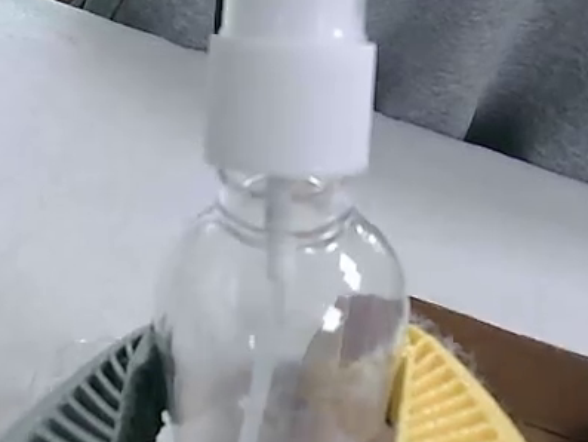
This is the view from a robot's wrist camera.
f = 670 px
The estimated depth of point (98, 135) from the camera is 0.359 m.
Relative to the camera, point (421, 177) sits at a depth of 0.407 m.
Going straight from point (411, 235) to point (6, 344) covers 0.213 m.
distance from point (431, 318) to point (64, 14) is roughly 0.305 m
